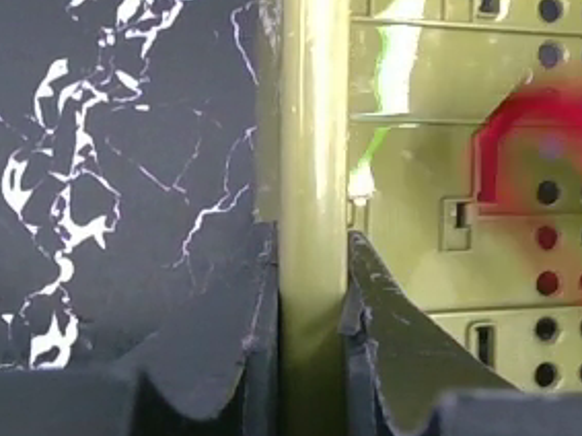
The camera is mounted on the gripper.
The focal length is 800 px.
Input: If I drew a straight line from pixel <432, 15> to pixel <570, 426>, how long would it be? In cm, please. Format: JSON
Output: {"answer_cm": 24.5}
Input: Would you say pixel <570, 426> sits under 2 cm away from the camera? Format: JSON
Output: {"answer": false}
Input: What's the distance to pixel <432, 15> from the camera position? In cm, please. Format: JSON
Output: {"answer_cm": 26.5}
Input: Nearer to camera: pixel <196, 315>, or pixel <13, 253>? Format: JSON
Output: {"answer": "pixel <196, 315>"}
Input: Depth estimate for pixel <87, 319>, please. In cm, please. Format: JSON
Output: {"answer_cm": 32.9}
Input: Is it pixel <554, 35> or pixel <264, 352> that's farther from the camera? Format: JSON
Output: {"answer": "pixel <554, 35>"}
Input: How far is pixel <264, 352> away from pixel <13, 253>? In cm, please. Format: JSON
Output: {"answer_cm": 26.5}
